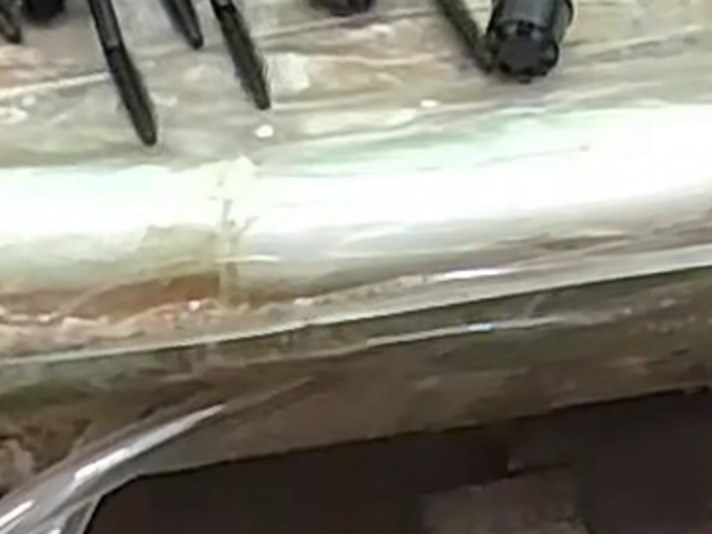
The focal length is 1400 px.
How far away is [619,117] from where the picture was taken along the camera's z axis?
24.5 centimetres

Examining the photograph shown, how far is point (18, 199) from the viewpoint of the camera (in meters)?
0.236

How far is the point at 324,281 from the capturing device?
23.6 cm

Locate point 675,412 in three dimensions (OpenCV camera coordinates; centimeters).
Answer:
(7.2, 3.3, 31.2)

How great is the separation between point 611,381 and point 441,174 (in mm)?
114

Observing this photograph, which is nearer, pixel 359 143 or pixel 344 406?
pixel 359 143

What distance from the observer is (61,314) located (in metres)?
0.235

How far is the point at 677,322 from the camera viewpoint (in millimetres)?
246

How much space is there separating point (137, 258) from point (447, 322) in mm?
54

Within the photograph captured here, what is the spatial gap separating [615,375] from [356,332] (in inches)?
4.32

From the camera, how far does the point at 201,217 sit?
0.763 ft

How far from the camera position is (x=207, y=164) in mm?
237

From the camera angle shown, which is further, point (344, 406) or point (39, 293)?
point (344, 406)

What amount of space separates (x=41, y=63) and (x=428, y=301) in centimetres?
9.2

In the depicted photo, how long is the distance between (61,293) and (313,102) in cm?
6.0

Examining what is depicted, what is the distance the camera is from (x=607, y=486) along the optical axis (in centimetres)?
30.7

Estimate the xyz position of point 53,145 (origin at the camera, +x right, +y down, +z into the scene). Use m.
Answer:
(-0.053, -0.021, 0.252)

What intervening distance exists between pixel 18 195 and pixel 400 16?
0.285 feet

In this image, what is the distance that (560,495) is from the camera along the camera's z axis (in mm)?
303

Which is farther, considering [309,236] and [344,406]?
[344,406]

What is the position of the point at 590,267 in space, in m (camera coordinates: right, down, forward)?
(0.040, 0.000, 0.238)
